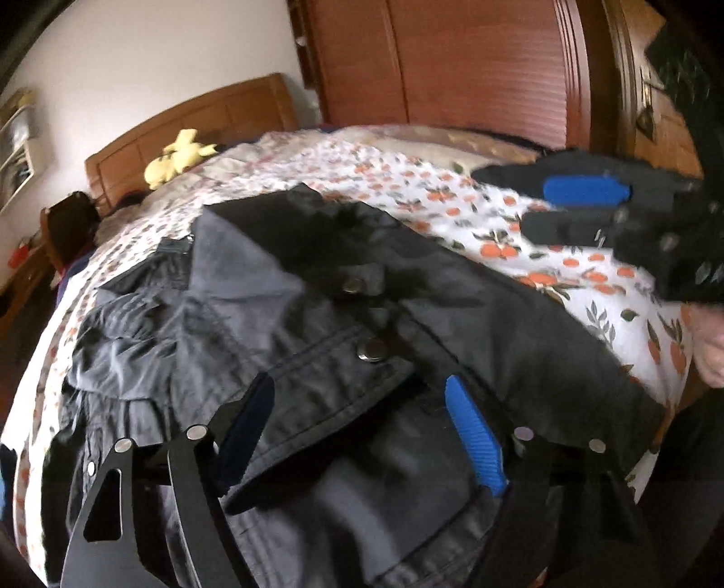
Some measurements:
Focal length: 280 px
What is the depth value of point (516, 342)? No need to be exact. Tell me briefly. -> About 153 millimetres from the camera.
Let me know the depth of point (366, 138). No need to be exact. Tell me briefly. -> About 720 millimetres.
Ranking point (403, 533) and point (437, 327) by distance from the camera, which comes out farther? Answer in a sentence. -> That would be point (437, 327).
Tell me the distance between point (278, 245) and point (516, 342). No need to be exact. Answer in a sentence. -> I'd say 237 millimetres.
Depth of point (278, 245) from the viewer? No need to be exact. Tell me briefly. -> Roughly 278 millimetres.
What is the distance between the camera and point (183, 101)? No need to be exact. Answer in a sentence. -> It's 1175 millimetres away.
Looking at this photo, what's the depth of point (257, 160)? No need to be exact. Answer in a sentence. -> That's 1133 millimetres.
